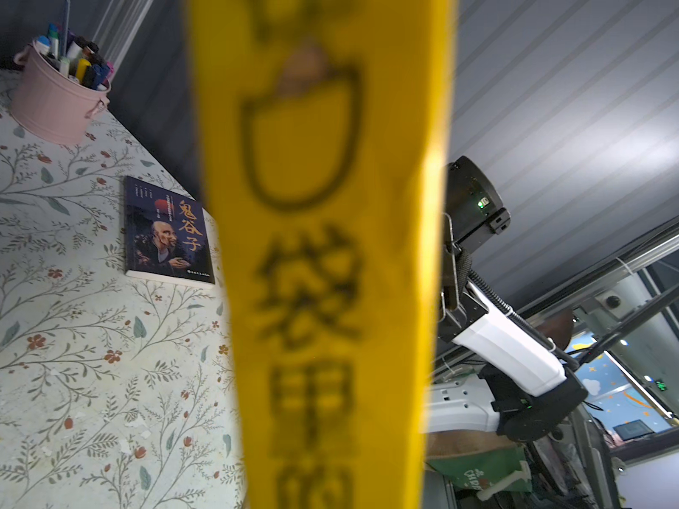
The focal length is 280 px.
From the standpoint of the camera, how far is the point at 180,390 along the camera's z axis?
401mm

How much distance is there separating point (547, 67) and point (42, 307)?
829 millimetres

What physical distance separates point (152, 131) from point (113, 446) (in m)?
0.597

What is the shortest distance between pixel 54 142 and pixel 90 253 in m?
0.211

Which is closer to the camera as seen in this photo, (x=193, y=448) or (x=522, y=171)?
(x=193, y=448)

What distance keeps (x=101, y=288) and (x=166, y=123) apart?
401 mm

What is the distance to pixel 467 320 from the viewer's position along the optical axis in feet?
0.960

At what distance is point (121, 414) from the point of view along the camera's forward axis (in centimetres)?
33.5

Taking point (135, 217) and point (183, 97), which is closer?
point (135, 217)

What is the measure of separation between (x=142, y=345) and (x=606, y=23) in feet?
2.843

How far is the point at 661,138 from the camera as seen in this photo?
527 mm

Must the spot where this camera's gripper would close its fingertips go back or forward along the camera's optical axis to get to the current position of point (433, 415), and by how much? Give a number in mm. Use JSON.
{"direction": "forward", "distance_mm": 317}

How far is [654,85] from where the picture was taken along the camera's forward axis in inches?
19.71

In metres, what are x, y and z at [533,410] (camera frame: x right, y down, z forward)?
(0.252, 0.190, 0.376)

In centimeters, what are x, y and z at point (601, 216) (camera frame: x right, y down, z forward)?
(53.2, -7.3, 58.9)

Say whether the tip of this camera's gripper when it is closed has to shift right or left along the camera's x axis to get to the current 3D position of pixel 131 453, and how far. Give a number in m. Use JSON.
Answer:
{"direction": "left", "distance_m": 0.237}

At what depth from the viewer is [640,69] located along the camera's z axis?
49.5 centimetres

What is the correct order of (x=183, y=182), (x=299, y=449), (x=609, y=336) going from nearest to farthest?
(x=299, y=449), (x=609, y=336), (x=183, y=182)

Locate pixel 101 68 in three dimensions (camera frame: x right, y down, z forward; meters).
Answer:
(-0.374, -0.273, 0.439)

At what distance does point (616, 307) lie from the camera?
60.8 centimetres

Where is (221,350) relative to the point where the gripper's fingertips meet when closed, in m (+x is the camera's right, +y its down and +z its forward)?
(-0.203, 0.105, 0.397)

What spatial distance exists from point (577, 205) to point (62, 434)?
867 millimetres

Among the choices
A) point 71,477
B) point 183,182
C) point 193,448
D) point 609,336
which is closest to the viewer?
point 71,477

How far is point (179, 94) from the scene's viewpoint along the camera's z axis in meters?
0.606

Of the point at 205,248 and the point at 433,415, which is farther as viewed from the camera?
the point at 205,248

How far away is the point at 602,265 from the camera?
2.026 ft

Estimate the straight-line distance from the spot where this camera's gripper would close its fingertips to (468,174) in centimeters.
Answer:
20.9
